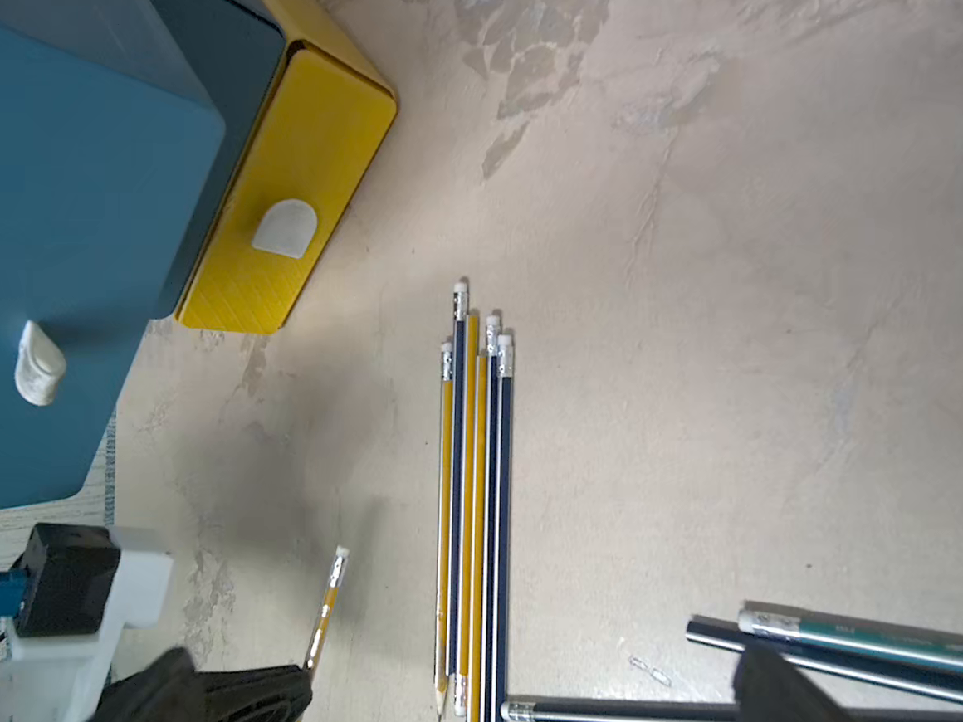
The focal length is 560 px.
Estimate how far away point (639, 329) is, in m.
0.236
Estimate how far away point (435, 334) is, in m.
0.314
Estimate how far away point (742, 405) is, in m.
0.208
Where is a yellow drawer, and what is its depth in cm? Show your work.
Location: (329, 113)
Opposite edges: (220, 329), (350, 70)
Size in the image = √((350 − 220)² + (329 − 70)²) = 290 px
Real size ≈ 17.8 cm
Depth = focal length × real size ÷ size in the image = 560 × 17.8 ÷ 290 = 34.4 cm
